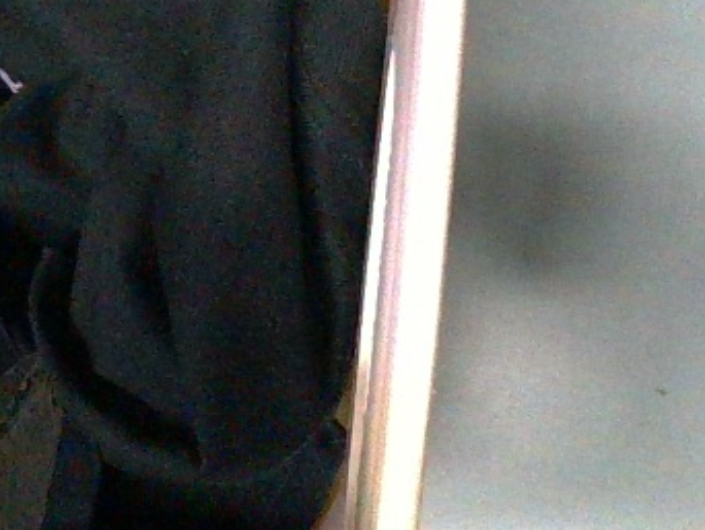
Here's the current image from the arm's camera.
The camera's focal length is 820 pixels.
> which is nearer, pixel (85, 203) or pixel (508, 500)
pixel (85, 203)
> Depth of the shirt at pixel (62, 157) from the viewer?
238mm
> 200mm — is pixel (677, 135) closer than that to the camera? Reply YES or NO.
NO
